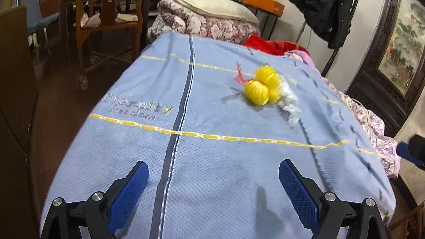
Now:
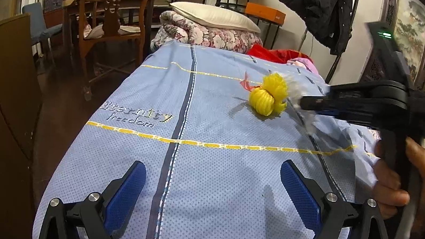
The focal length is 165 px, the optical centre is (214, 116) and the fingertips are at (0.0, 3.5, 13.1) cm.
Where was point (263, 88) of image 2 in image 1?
[258, 80]
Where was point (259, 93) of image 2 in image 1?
[255, 86]
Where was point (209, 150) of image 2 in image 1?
[208, 141]
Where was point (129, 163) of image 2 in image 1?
[133, 155]
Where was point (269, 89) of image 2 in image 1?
[264, 81]
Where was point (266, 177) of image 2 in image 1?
[261, 168]
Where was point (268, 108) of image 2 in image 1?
[263, 100]
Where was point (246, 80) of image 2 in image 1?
[241, 71]
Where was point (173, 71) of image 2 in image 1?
[172, 63]
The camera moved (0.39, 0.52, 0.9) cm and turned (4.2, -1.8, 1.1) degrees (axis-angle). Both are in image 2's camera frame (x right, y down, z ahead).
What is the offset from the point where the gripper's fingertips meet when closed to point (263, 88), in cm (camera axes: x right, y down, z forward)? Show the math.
In image 1: (258, 80)
Lens distortion: small
With the camera's turn undone = (258, 80) rotated by (-4.2, 1.8, -1.1) degrees = (262, 91)
Shift in y = 91 - 88 = 3 px, too small to triangulate
Estimated depth: about 20.4 cm
Right of the camera: about 6.3 cm
Down from the camera: about -3.5 cm
From the fingertips = (right, down, depth) - fingertips = (6.3, -3.5, 20.4) - (0.0, 3.5, 13.1) = (6.3, -7.0, 7.3) cm
Would the fingertips close on that exact spot? no
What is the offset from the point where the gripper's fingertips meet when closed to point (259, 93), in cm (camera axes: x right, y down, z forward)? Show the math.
In image 1: (255, 86)
Lens distortion: small
With the camera's turn undone = (255, 86) rotated by (-4.2, 1.8, -1.1) degrees = (260, 97)
Shift in y = 97 - 93 = 4 px, too small to triangulate
Estimated depth: about 20.0 cm
Right of the camera = (x - centre x) * depth / focal length = (259 - 214) * 20.0 / 165 = 5.5 cm
Down from the camera = (y - centre y) * depth / focal length = (93 - 116) * 20.0 / 165 = -2.8 cm
From the fingertips = (right, down, depth) - fingertips = (5.5, -2.8, 20.0) - (0.0, 3.5, 13.1) = (5.5, -6.3, 6.9) cm
Would the fingertips close on that exact spot? no
